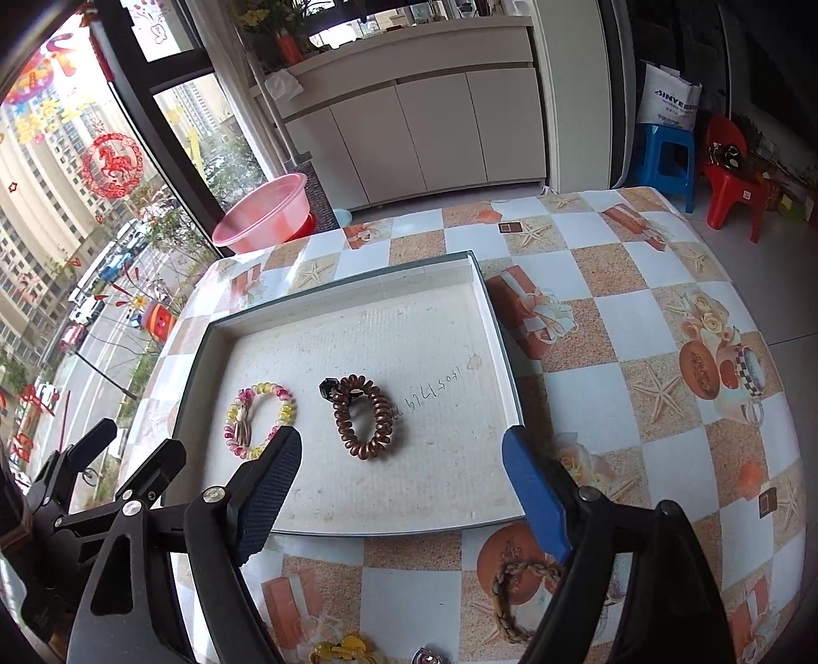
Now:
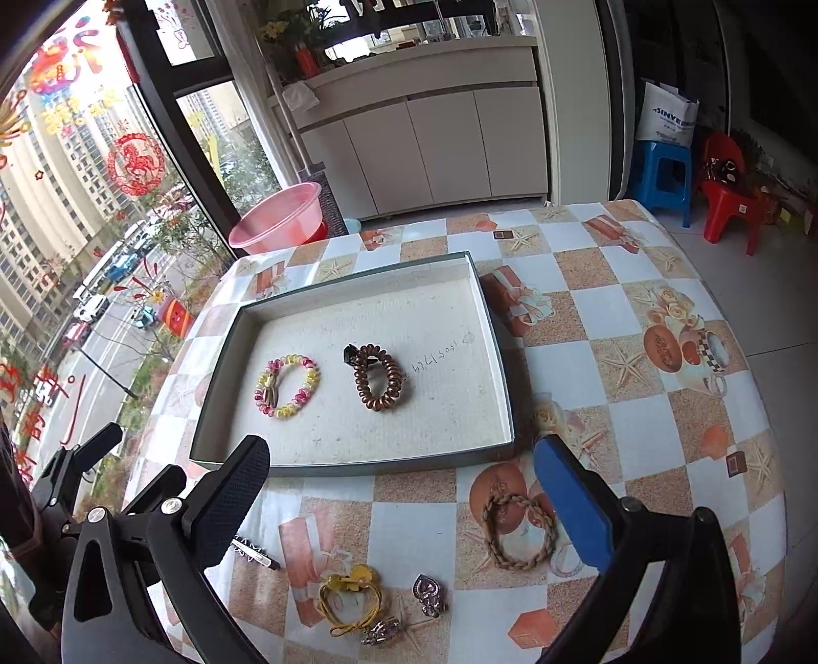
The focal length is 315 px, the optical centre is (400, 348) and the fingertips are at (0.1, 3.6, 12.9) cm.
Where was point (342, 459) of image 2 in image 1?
[325, 516]
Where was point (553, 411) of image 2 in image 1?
[578, 456]
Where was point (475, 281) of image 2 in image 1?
[480, 287]
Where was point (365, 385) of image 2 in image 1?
[348, 427]
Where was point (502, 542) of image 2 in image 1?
[514, 613]
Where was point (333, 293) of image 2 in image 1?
[310, 305]
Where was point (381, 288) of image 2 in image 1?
[367, 297]
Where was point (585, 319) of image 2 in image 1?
[613, 335]
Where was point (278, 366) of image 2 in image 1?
[250, 396]
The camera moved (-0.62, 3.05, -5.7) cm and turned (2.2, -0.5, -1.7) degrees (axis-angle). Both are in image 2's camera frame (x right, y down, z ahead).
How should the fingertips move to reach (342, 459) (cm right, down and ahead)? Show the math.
Same point in image 1: (325, 516)
Lens distortion: too large to triangulate
Estimated depth ≈ 24.5 cm
Right of the camera ≈ -4.8 cm
Down from the camera ≈ 9.1 cm
From the fingertips = (right, down, depth) − fingertips = (-4.8, 9.1, 24.5) − (0.1, 3.6, 12.9) = (-4.9, 5.5, 11.6) cm
Would the fingertips close on that exact spot? no
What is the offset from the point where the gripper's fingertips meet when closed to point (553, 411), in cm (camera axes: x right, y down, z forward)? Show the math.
Same point in image 1: (578, 456)
Lens distortion: too large to triangulate
Estimated depth ≈ 22.4 cm
Right of the camera ≈ 12.0 cm
Down from the camera ≈ 4.9 cm
From the fingertips = (right, down, depth) − fingertips = (12.0, 4.9, 22.4) − (0.1, 3.6, 12.9) = (11.9, 1.3, 9.5) cm
Would the fingertips close on that exact spot? no
